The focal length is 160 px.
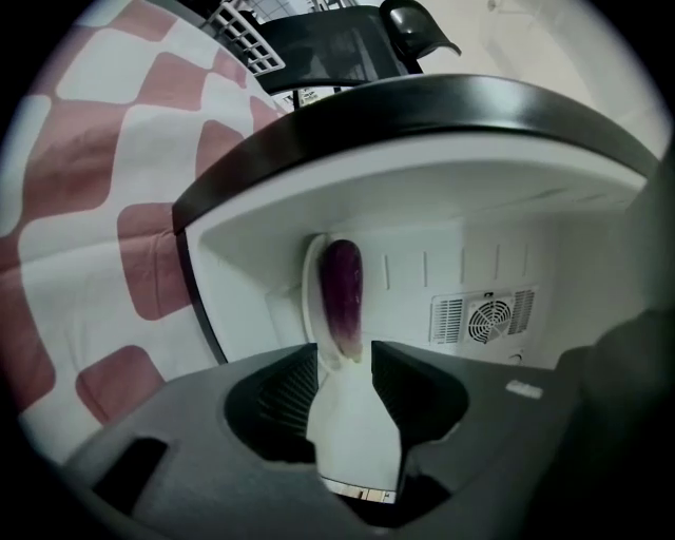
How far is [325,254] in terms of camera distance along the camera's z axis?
16.1 cm

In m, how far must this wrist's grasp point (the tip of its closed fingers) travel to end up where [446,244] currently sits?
0.21

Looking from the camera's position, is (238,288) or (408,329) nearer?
(238,288)

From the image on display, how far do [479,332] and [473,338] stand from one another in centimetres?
1.6

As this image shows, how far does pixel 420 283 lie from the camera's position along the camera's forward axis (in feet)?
0.80

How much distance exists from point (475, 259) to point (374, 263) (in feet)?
0.54

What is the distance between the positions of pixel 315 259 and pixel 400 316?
19.4 centimetres

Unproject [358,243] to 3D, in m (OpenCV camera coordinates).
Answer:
(0.029, -0.042, 0.259)

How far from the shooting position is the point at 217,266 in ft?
0.26

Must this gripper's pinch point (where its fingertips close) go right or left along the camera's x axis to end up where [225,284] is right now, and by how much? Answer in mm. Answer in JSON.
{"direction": "left", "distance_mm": 77}

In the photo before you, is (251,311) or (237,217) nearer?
(237,217)

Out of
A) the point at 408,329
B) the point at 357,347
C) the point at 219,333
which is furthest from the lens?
the point at 408,329

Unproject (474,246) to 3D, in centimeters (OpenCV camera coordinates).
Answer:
(20.5, -3.4, 20.2)

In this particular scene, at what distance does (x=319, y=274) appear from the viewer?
0.558 ft

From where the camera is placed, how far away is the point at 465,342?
0.24m

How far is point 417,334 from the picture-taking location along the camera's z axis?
0.27 meters

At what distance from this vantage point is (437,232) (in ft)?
0.71

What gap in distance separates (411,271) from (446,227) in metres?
0.09

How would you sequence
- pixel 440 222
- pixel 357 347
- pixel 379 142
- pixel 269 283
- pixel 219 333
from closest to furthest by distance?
pixel 379 142
pixel 219 333
pixel 269 283
pixel 357 347
pixel 440 222

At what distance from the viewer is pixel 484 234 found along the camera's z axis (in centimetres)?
19.2

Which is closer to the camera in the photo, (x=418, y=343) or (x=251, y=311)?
(x=251, y=311)

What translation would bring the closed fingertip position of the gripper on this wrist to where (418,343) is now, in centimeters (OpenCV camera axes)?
(14.0, 9.0, 16.1)

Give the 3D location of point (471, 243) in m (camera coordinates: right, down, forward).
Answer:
(0.201, -0.039, 0.203)

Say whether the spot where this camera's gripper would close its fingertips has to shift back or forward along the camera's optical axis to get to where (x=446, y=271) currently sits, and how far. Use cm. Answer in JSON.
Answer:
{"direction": "forward", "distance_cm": 11.6}

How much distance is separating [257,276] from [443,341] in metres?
0.32

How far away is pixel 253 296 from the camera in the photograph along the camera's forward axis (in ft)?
0.33

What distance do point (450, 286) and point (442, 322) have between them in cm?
6.9
